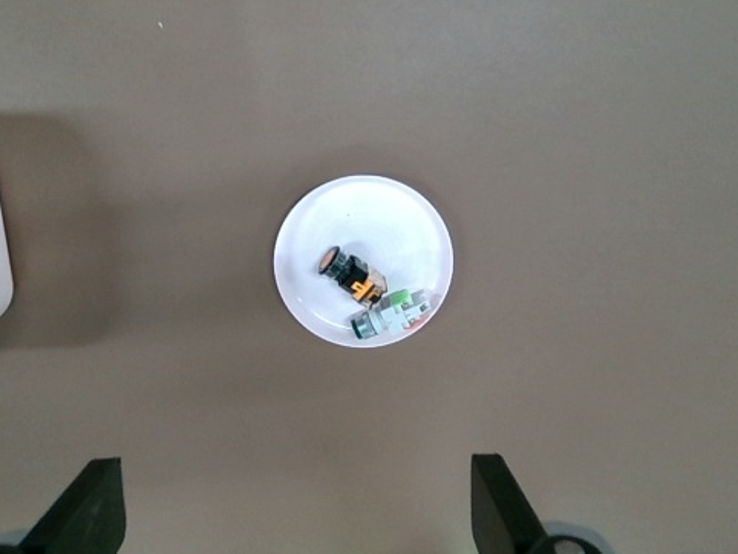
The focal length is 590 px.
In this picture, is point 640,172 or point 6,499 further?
point 6,499

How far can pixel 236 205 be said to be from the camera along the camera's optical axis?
0.610 meters

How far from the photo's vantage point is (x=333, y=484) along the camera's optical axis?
0.707 m

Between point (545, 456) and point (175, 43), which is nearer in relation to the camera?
point (175, 43)

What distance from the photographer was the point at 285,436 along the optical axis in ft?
2.257

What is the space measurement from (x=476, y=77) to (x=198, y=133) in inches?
11.17

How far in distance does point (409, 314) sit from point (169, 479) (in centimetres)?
35.3

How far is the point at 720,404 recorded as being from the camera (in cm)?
68.7

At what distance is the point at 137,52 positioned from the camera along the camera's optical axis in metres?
0.563

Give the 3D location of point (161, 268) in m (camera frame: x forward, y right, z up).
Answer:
(0.627, -0.224, 0.009)

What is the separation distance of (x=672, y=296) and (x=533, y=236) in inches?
6.56

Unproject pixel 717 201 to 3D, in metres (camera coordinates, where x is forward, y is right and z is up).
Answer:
(0.621, 0.356, 0.078)

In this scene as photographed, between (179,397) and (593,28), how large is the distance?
0.581m

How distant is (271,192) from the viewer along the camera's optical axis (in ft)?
1.991

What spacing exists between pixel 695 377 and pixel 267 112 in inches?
21.53

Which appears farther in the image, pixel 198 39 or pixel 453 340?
pixel 453 340

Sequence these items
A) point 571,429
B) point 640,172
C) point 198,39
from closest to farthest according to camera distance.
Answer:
point 198,39 → point 640,172 → point 571,429

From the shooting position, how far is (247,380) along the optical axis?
66.6 cm

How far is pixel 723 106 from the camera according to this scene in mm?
594

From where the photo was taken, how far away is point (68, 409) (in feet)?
2.203

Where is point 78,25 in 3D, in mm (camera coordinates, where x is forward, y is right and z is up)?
(553, -285, 247)

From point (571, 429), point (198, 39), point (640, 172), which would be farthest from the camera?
point (571, 429)

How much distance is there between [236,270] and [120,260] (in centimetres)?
12.6
